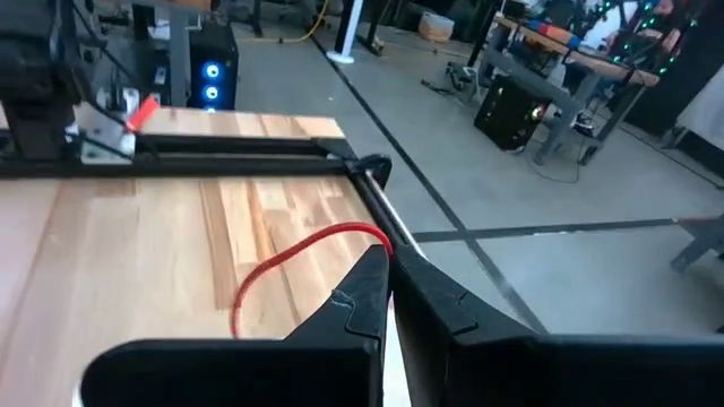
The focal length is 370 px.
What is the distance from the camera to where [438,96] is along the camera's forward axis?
3.775m

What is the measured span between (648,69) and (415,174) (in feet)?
6.968

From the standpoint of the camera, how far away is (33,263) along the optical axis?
31.8 cm

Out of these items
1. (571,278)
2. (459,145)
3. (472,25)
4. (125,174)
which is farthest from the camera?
(472,25)

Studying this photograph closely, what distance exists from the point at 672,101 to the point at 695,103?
0.198 meters

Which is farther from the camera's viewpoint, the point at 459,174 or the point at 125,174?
the point at 459,174

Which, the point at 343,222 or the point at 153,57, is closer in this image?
the point at 343,222

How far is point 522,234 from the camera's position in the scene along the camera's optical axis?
2162mm

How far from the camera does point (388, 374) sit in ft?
0.905

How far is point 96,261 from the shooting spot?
33.6 cm

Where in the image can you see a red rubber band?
(296, 251)

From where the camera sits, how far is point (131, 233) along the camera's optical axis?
0.372m

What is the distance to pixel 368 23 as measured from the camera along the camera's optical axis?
15.246ft

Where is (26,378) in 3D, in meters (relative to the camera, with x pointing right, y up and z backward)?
(-0.231, -0.122, -0.253)

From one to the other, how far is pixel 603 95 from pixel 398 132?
2064 mm

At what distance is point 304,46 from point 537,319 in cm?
347.6

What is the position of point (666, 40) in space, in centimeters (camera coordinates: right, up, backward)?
(226.7, 119.6, -270.8)

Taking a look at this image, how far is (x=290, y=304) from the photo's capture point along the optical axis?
356mm
